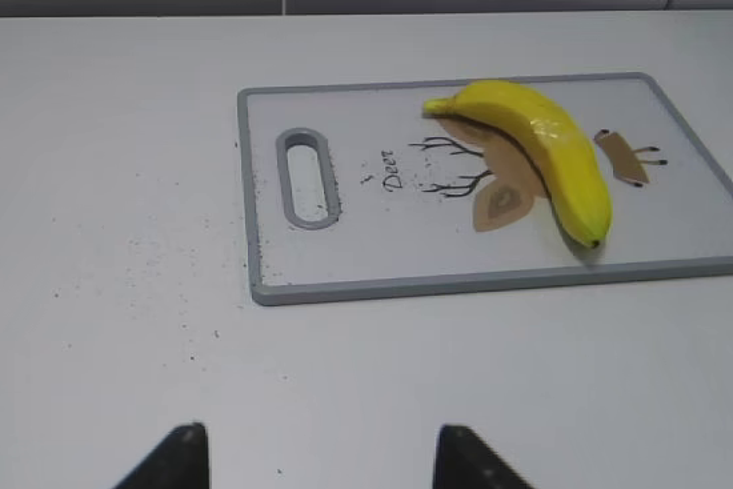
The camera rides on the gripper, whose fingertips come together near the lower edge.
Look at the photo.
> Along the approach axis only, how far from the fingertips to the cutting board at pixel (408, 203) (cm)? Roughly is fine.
36 cm
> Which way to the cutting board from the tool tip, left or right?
right
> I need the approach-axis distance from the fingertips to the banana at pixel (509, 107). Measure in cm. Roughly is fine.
40 cm
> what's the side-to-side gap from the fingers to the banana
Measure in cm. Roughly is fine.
right 14 cm
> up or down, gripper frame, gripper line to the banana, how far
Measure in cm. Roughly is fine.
up 4 cm
